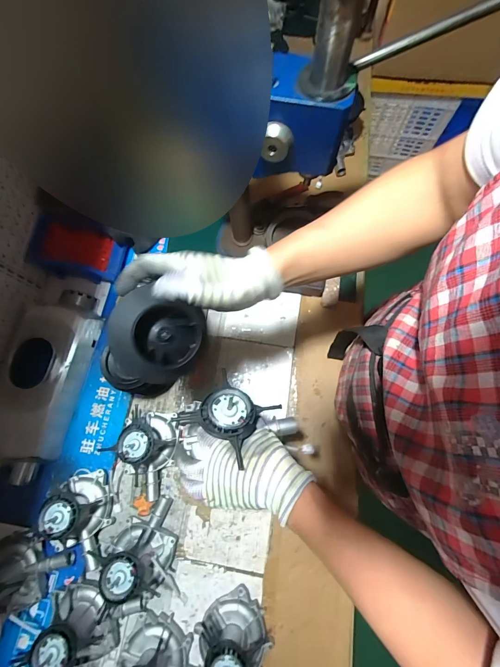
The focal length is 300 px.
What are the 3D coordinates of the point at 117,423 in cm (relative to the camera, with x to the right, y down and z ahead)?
(-27.5, 18.7, 61.5)

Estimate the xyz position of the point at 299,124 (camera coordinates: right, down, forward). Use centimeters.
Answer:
(5.8, -24.5, 34.8)

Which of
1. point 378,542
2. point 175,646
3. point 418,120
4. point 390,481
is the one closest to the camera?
point 378,542

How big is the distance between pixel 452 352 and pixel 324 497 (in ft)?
0.693

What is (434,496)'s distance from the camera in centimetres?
18.4

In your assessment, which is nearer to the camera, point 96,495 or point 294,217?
point 96,495

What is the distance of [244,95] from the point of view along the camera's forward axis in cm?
79.7

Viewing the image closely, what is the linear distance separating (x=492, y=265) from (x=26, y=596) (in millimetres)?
797

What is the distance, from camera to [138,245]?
691 mm

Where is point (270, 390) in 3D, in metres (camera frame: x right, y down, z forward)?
(0.042, 0.119, 0.618)

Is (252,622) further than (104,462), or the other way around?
(104,462)

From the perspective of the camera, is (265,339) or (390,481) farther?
(265,339)

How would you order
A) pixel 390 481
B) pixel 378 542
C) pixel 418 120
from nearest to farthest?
pixel 378 542, pixel 390 481, pixel 418 120

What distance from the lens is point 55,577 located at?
1.748 ft

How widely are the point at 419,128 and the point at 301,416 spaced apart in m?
1.159

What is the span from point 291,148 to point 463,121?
43.46 inches

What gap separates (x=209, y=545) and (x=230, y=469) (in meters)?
0.321

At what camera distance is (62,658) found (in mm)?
428

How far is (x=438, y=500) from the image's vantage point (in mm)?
181

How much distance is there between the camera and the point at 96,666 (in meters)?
0.493

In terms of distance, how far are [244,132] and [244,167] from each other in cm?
13.4

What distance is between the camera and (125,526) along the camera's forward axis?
1.817 ft

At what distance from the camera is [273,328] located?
2.133 feet
